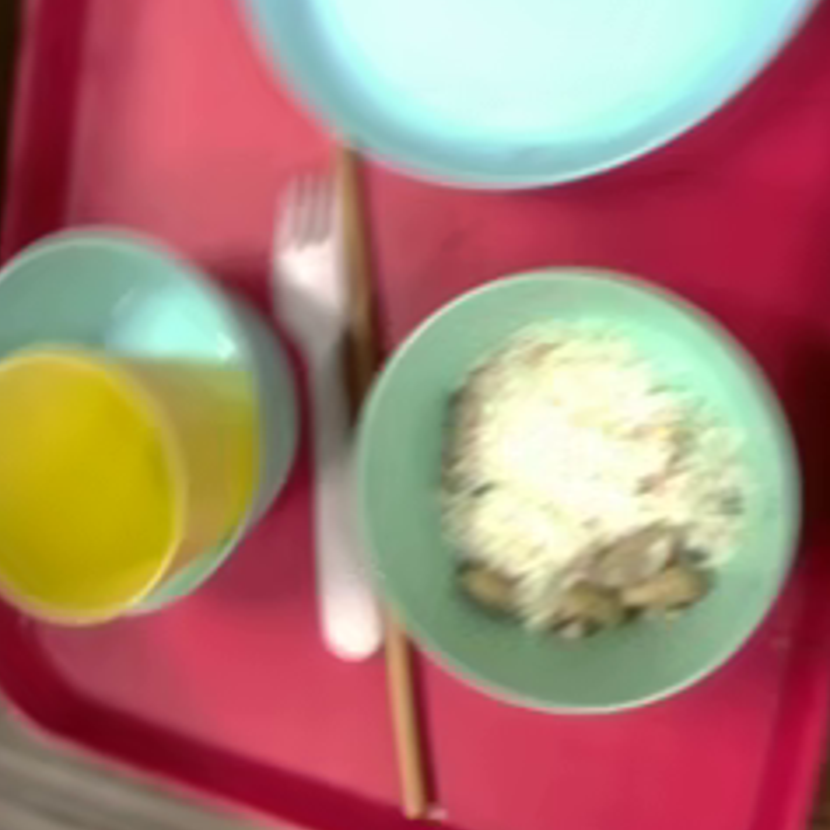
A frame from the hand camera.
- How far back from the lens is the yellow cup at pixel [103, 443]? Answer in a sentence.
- The range from the camera to the yellow cup at pixel [103, 443] is 31.5 centimeters.
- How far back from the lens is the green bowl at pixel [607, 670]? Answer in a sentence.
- The range from the camera to the green bowl at pixel [607, 670] is 32.8 centimeters.
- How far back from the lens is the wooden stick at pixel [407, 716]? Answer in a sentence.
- The range from the camera to the wooden stick at pixel [407, 716] is 37.3 centimeters.
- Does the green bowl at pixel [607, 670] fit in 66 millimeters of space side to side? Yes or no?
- no
